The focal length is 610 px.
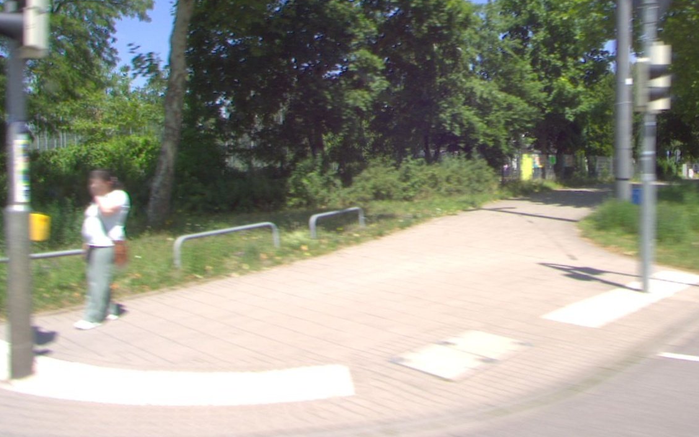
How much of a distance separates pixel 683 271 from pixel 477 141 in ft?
45.8

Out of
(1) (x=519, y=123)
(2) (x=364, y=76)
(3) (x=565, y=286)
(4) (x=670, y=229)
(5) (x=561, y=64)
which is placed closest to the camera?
(3) (x=565, y=286)

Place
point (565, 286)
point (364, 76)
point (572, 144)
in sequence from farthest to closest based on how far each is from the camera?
point (572, 144), point (364, 76), point (565, 286)

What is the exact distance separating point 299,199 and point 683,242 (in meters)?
10.2

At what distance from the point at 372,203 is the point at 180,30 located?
7116mm

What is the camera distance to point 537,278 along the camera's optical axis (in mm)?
8223

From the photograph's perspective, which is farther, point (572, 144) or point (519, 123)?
point (572, 144)

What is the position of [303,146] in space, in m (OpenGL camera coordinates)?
(-1.43, 2.20, -19.52)

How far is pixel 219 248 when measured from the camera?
951cm

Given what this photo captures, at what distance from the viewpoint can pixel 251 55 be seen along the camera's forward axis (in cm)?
1775

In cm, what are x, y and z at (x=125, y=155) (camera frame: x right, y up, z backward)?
(-708, 197, -2043)

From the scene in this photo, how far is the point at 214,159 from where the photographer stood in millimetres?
18916

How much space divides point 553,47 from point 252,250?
22.7m

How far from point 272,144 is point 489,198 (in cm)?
714

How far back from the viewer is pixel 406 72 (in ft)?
74.8

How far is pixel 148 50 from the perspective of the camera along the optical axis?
41.3 feet

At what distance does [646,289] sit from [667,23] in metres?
3.31

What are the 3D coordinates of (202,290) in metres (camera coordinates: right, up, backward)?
(-1.72, -0.81, -7.59)

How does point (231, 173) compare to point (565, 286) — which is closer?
point (565, 286)

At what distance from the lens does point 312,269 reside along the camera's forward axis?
8.76m

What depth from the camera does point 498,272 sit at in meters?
8.61

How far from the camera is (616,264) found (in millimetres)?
9314

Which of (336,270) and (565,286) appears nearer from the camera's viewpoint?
(565,286)
